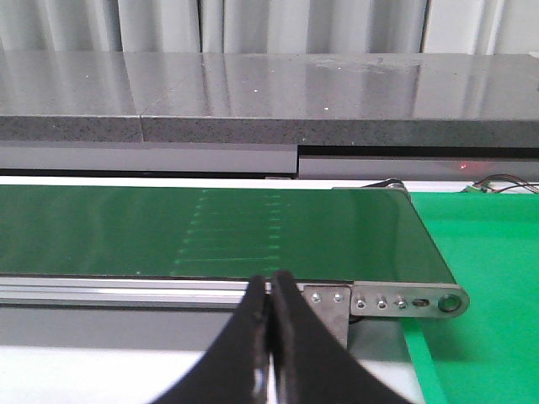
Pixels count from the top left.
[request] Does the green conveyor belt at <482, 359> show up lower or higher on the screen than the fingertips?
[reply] In the 2D image, the green conveyor belt at <482, 359> appears lower than the fingertips.
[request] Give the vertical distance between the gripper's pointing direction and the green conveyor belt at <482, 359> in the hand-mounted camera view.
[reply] I'd say 162 millimeters down.
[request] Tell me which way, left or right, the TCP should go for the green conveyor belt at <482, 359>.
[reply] Should be right.
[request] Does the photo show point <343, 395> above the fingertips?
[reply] No.
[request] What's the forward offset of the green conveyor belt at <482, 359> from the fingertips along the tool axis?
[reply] Still 158 millimeters.
